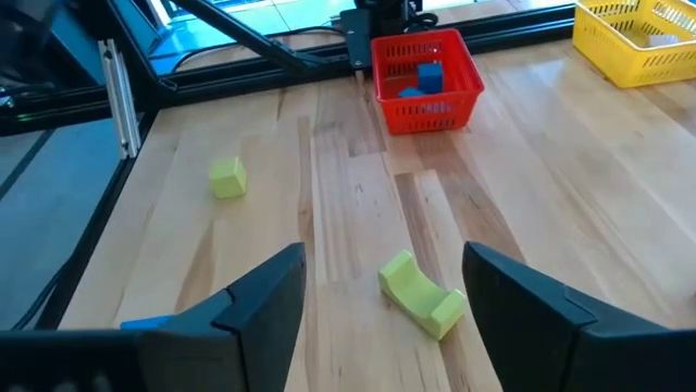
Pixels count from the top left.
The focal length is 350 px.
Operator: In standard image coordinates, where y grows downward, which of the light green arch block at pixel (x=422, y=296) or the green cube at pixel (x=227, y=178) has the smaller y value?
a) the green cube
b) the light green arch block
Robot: a)
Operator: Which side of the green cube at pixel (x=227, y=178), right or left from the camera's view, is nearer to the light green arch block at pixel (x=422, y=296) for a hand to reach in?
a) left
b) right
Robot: b)
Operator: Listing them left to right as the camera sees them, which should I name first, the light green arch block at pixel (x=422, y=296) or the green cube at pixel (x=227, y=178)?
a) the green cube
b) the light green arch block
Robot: a)
